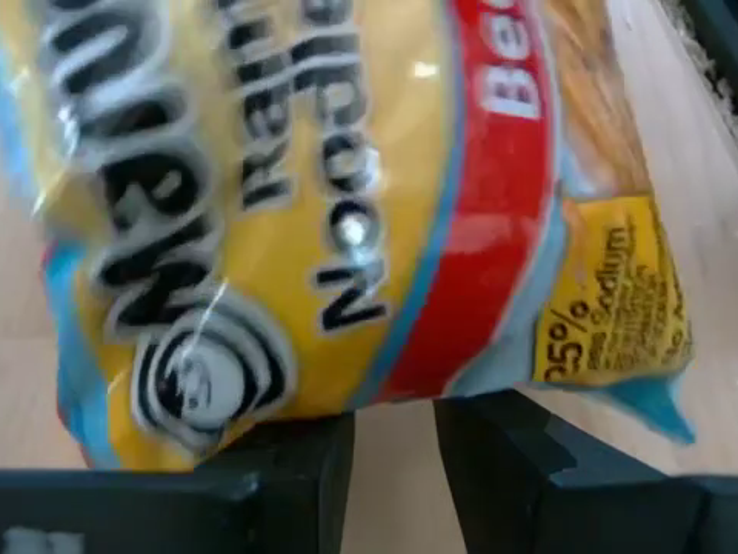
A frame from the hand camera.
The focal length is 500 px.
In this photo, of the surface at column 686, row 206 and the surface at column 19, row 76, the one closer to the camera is the surface at column 19, row 76.
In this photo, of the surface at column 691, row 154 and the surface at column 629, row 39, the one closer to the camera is the surface at column 691, row 154.
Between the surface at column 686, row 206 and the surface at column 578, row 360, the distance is 4.0 in.
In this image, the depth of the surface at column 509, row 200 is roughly 2.5 in.
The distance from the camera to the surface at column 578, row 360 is 2.8 in.
